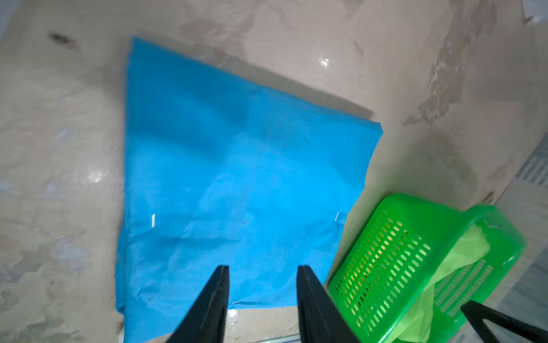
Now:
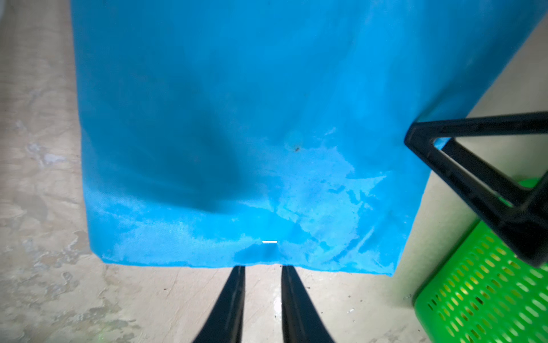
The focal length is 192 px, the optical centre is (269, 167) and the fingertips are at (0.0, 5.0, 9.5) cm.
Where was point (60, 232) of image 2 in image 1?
[2, 253]
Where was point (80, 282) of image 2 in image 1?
[20, 299]
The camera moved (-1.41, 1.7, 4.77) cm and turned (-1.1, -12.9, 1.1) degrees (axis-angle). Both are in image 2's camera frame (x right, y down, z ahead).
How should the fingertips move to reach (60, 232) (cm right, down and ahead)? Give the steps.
Match in image 1: (2, 253)
Lens distortion: small
With the camera's turn undone = (2, 253) rotated by (1.1, 12.9, -1.1) degrees = (102, 234)
Parallax in x = 102 - 60 = 42 px
Pixels from centre = 102 - 269 = -167 px
Depth = (focal length * move right - pixels from centre * move ahead) / parallax = (192 * (-1.41) - (-167) * 4.77) / 42 = (-270.72 - (-796.59)) / 42 = 525.87 / 42 = 12.5 cm
Right of the camera ≈ -13.7 cm
Down from the camera ≈ 4.0 cm
Offset = (right, down, depth) - fingertips = (-13.7, 4.0, 12.5) - (0.0, 5.0, 9.5) = (-13.7, -1.0, 3.0) cm
Between the fingers? no
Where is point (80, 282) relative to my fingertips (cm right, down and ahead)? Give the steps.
Match in image 1: (20, 299)
Lens distortion: small
With the camera's turn undone = (20, 299) rotated by (1.1, 12.9, -1.1) degrees = (115, 271)
Parallax in x = 115 - 80 = 35 px
Pixels from centre = 115 - 269 = -154 px
Depth = (focal length * move right - pixels from centre * move ahead) / parallax = (192 * (-1.41) - (-154) * 4.77) / 35 = (-270.72 - (-734.58)) / 35 = 463.86 / 35 = 13.3 cm
Right of the camera ≈ -13.2 cm
Down from the camera ≈ 7.5 cm
Offset = (right, down, depth) - fingertips = (-13.2, 7.5, 13.3) - (0.0, 5.0, 9.5) = (-13.2, 2.5, 3.8) cm
Between the fingers? no
